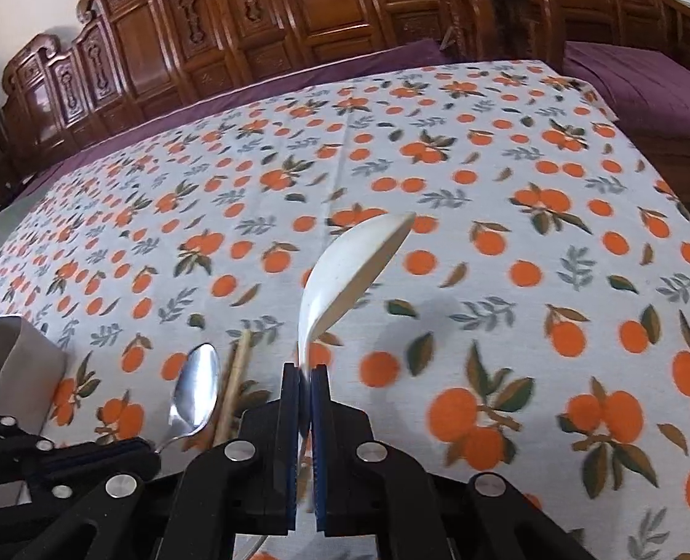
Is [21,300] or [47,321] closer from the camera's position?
[47,321]

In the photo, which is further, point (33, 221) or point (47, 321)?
point (33, 221)

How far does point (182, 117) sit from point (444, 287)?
114.5 cm

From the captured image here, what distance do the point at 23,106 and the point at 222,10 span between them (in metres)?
1.236

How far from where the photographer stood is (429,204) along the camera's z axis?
276 millimetres

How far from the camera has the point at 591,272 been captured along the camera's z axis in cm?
19.9

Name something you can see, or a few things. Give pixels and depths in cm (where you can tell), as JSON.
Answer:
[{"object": "white ladle", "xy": [349, 269], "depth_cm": 13.0}, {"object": "grey utensil holder", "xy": [4, 361]}, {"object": "metal spoon", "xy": [196, 392]}]

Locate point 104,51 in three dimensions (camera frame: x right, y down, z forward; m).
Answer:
(-0.927, -0.927, 1.076)

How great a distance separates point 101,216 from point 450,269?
0.449 metres

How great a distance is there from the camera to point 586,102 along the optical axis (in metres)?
0.340

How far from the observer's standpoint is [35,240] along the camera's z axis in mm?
469

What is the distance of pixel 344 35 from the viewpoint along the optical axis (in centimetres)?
99.2

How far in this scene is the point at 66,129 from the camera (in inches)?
51.07

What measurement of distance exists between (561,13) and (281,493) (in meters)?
0.722

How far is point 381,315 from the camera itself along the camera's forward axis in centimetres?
21.7

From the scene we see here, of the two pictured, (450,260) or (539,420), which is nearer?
(539,420)

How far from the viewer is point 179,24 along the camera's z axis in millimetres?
1012

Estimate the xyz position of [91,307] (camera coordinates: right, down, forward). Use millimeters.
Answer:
(-233, 26, 293)
